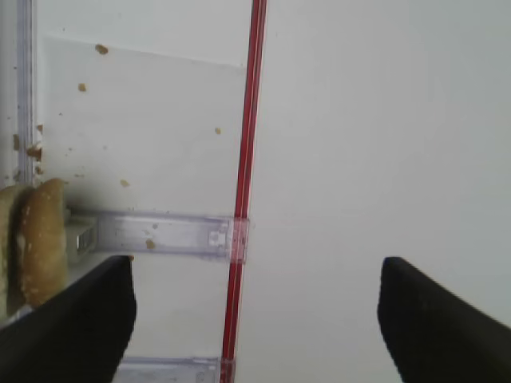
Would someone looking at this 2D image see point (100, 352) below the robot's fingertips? Yes.
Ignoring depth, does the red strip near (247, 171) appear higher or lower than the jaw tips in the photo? Higher.
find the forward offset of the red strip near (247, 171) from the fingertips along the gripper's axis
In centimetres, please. Roughly 19.2 centimetres.
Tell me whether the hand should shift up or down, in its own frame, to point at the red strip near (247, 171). Down.
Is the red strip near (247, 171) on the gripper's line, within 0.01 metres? No.
